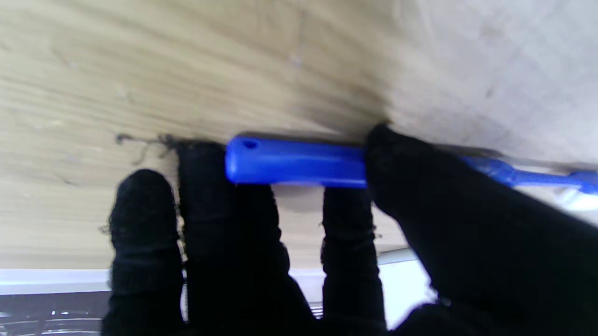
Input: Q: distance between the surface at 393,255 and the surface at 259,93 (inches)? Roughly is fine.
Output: Roughly 13 inches
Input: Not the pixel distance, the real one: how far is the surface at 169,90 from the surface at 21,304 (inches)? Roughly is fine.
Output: Roughly 20 inches
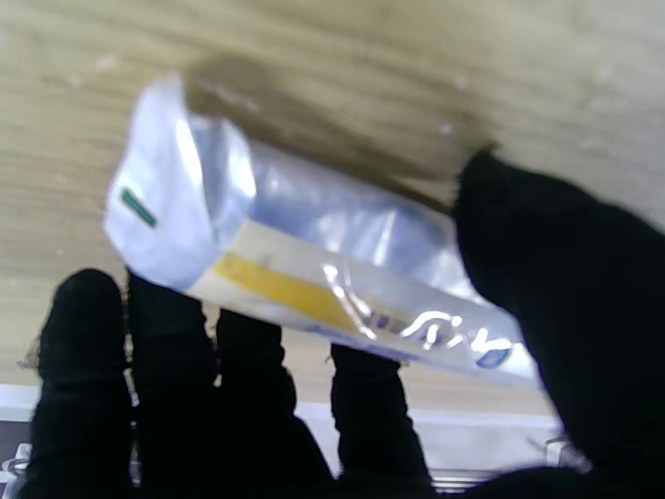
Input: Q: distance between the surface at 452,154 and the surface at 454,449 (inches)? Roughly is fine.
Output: Roughly 21 inches
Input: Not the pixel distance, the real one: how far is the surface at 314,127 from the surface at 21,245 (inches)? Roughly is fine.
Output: Roughly 4 inches
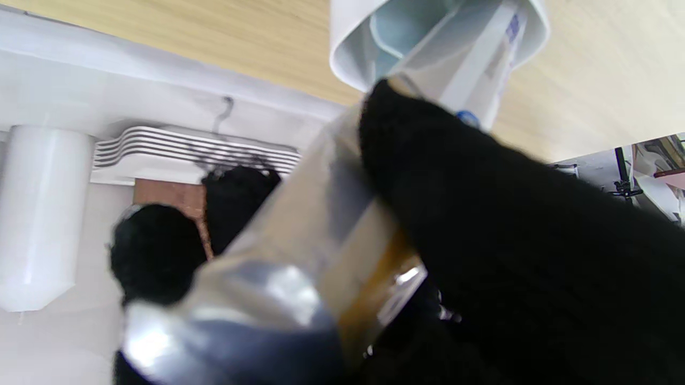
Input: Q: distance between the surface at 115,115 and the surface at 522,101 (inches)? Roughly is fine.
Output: Roughly 21 inches
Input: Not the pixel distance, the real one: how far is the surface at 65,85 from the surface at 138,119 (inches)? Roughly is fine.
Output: Roughly 3 inches
